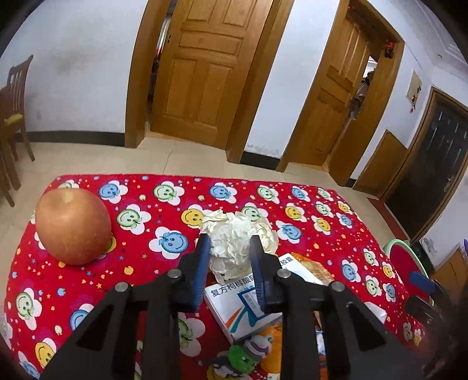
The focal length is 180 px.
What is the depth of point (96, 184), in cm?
18.4
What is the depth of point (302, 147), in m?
1.81
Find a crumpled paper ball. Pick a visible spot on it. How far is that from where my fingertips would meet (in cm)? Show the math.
Where the fingertips would meet: at (231, 240), depth ≈ 13.1 cm
Crumpled paper ball: at (236, 233), depth ≈ 13.4 cm
Ahead = object depth − fingertip depth = 13.4 − 13.1 = 0.3 cm
Right of the fingertips ≈ 0.4 cm
Down from the fingertips ≈ -0.5 cm
Distance = √(ahead² + right² + down²) = √(0.3² + 0.4² + (-0.5)²) = 0.7 cm
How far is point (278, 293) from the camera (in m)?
0.07
